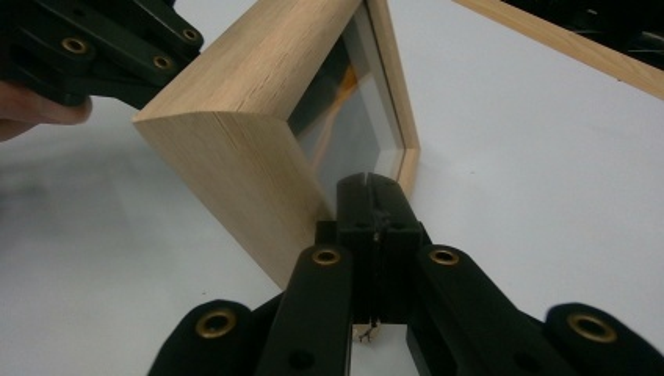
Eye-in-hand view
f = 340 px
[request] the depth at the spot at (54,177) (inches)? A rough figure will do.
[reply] Close to 8 in.
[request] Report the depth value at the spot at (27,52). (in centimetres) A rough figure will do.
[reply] 10 cm or so.
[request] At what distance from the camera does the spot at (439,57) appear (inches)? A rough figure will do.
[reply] It's roughly 12 in from the lens.
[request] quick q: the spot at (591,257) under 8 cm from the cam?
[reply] no
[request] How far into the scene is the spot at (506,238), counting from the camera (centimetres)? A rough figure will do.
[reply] Its depth is about 19 cm.
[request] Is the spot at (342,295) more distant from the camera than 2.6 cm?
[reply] yes
